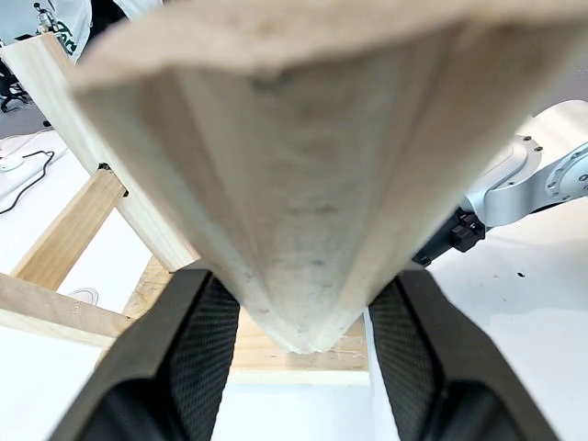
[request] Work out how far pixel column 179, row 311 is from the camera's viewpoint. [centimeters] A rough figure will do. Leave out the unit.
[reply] 6
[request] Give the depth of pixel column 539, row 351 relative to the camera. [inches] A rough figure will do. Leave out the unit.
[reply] 8
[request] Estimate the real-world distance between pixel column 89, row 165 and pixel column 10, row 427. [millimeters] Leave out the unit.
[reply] 212
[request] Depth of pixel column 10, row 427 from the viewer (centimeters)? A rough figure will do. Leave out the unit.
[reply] 21
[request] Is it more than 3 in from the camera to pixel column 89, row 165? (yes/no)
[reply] yes
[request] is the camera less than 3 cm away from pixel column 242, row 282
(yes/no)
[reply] no
